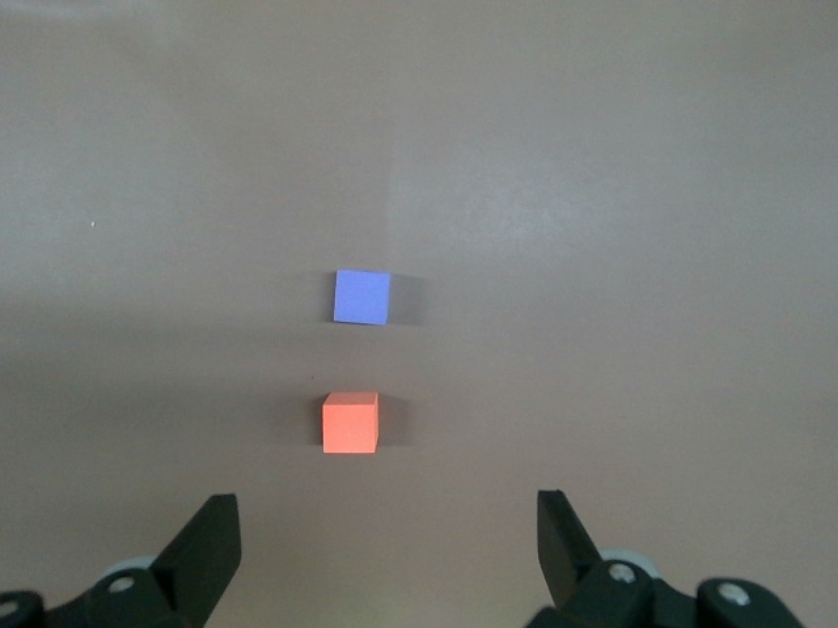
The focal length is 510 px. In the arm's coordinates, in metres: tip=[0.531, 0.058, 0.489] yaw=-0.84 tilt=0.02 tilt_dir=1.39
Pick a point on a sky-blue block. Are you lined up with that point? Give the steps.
Sky-blue block: pixel (362, 291)
Where the gripper would land: (414, 323)
Offset right in the image ≈ -0.059 m
Offset up in the image ≈ 0.045 m
Image right, in the arm's axes = (cos(yaw), sin(yaw)) = (cos(-0.84), sin(-0.84)) = (0.667, -0.745)
Image up, in the arm's axes = (-sin(yaw), cos(yaw)) = (0.745, 0.667)
Move = offset right * image right + offset up * image up = -0.059 * (0.667, -0.745) + 0.045 * (0.745, 0.667) = (-0.006, 0.074) m
Goal = tip + move = (0.531, 0.058) + (-0.006, 0.074) = (0.525, 0.132) m
Length of the move = sqrt((-0.006)^2 + 0.074^2) = 0.074 m
Lined up (within 0.02 m)? 0.074 >= 0.02, so no
